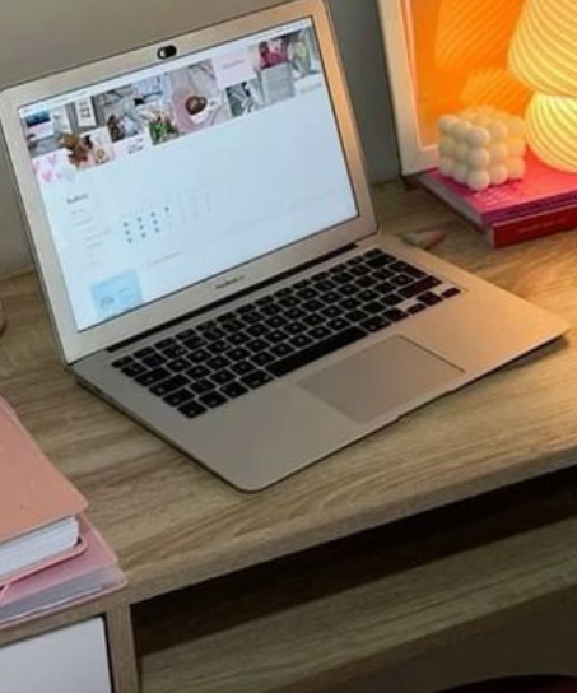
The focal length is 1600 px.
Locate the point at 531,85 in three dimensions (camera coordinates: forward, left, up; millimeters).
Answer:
(1511, -231, 247)

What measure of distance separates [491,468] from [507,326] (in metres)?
0.19

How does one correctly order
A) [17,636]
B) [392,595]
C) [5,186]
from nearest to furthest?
[17,636] < [392,595] < [5,186]

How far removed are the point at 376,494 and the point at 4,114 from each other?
417 millimetres

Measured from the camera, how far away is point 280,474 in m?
1.15

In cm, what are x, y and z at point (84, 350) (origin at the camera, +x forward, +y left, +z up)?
(130, 16, 0)

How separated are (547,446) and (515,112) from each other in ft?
1.84

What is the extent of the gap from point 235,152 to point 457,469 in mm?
376

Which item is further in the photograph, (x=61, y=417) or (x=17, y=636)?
(x=61, y=417)

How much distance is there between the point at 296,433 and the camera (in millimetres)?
1195

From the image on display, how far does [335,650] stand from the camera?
121 centimetres

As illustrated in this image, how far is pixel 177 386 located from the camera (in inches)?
49.7

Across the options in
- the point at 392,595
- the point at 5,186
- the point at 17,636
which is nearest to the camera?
the point at 17,636

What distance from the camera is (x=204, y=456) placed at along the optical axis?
1.18 metres

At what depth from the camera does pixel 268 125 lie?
1.39 m

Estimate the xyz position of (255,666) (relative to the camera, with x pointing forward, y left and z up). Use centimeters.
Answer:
(120, 2, -24)

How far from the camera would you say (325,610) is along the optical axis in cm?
125

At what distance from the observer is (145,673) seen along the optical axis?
119cm

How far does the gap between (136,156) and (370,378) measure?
269mm

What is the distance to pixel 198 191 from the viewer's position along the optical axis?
1.36 m

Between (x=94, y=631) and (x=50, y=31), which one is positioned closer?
(x=94, y=631)

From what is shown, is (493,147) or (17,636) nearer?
(17,636)

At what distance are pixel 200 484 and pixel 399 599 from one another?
7.9 inches
